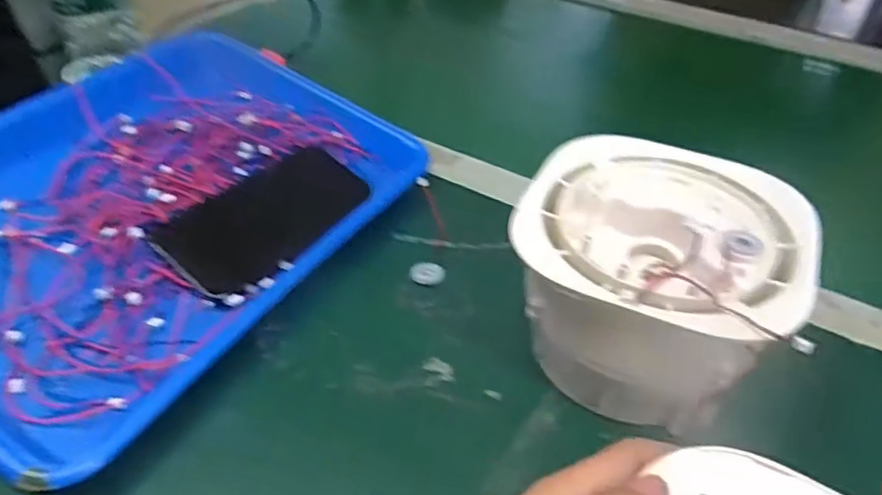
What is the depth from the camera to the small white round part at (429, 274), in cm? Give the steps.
Edge pixels: (408, 274), (445, 274)
Real span across the view: about 2.5 cm
Span in pixels = 445 - 408 = 37 px
Focal length: about 630 px
Depth = focal length * real span / span in pixels = 630 * 2.5 / 37 = 42.6 cm
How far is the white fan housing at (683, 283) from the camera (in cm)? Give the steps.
Edge pixels: (509, 240), (822, 240)
Real span across the view: about 17.2 cm
Span in pixels = 822 - 509 = 313 px
Depth = focal length * real span / span in pixels = 630 * 17.2 / 313 = 34.6 cm
